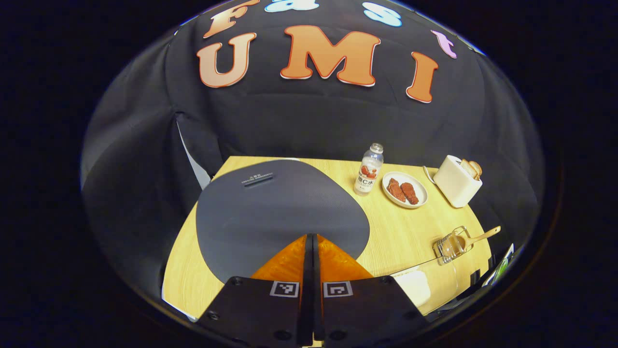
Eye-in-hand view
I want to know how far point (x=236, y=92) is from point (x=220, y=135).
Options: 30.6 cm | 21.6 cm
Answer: 30.6 cm
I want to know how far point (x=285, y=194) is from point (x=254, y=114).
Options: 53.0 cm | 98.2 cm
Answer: 53.0 cm
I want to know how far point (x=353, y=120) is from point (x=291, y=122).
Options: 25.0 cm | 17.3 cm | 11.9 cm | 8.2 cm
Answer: 25.0 cm
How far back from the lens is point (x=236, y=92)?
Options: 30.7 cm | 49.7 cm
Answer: 49.7 cm
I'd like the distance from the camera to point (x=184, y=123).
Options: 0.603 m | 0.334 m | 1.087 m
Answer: 0.603 m
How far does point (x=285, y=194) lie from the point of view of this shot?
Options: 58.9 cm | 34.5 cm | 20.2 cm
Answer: 20.2 cm
